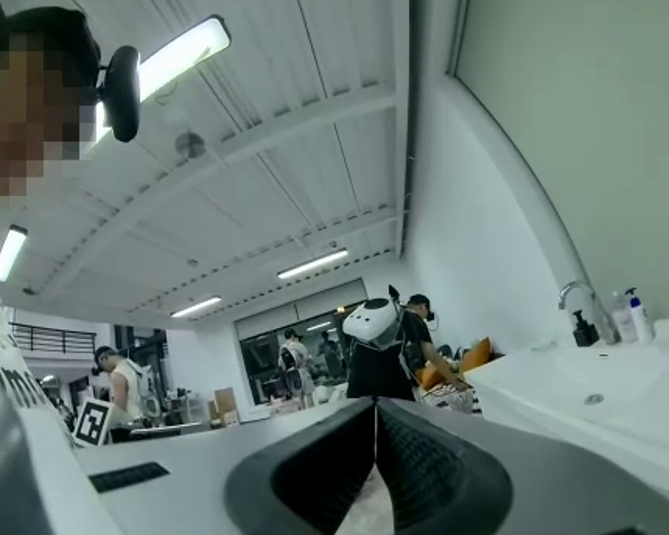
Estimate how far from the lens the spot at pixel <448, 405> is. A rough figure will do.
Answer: 1.2 metres.
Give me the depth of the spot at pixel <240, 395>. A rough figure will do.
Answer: 4.4 metres.
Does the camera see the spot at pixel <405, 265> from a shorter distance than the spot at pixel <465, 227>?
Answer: No.
